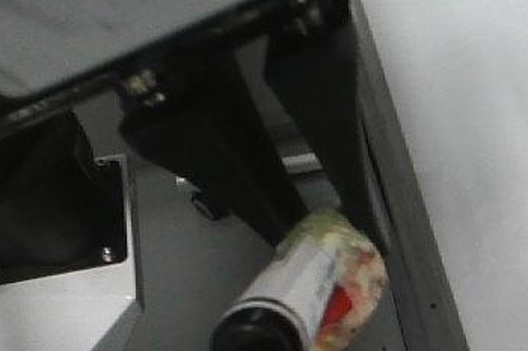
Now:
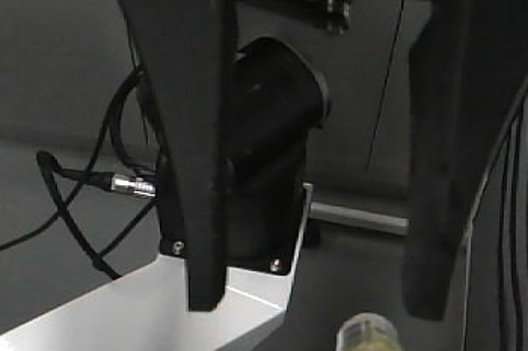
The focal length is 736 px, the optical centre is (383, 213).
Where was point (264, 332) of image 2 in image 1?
[126, 327]
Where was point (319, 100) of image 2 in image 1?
moved
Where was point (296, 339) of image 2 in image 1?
hidden
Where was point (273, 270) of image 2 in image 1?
[108, 260]
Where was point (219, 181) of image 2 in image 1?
moved
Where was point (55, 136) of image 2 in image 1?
out of view
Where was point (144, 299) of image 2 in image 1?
out of view
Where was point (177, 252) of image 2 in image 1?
out of view
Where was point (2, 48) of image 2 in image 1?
out of view
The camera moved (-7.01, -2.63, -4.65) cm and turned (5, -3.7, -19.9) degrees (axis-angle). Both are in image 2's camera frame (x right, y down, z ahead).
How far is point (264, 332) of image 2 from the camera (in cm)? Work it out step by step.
Match in image 1: (126, 327)
Lens distortion: small
Without the rotation = (126, 327) rotated by (-5, 3.7, 19.9) degrees = (141, 303)
Disparity in x = 141 - 264 = -123 px
Pixels from centre = 141 - 383 = -242 px
Depth = (focal length * move right - pixels from centre * move ahead) / disparity = (736 * (-7.01) - (-242) * (-4.65)) / (-123) = (-5159.36 - 1125.3) / (-123) = -6284.66 / (-123) = 51.1 cm
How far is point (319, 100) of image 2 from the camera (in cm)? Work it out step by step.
Match in image 1: it moved, so can't triangulate
Depth by eye: about 44.5 cm
